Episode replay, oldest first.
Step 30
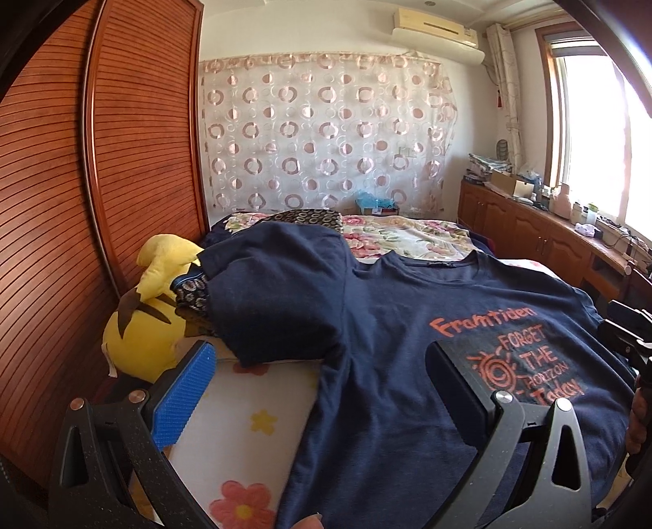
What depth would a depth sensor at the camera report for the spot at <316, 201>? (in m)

2.067 m

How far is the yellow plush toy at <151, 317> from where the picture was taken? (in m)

0.397 m

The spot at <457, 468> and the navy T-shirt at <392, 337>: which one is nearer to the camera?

the spot at <457, 468>

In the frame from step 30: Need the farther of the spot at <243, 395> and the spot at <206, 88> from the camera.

the spot at <206, 88>

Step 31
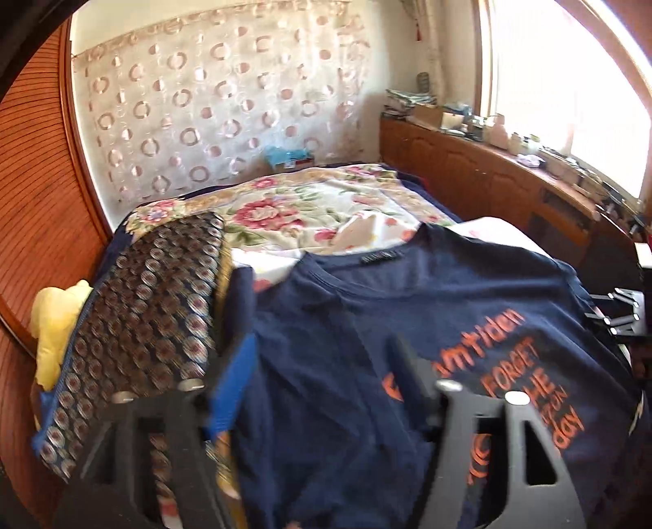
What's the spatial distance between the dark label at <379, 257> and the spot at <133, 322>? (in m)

0.286 m

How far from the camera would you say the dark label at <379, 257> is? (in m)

0.321 m

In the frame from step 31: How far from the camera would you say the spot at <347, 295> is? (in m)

0.276 m

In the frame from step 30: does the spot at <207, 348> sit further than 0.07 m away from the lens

yes

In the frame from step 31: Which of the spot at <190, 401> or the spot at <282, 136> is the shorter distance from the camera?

the spot at <190, 401>

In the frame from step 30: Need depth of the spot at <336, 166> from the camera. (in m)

1.936 m

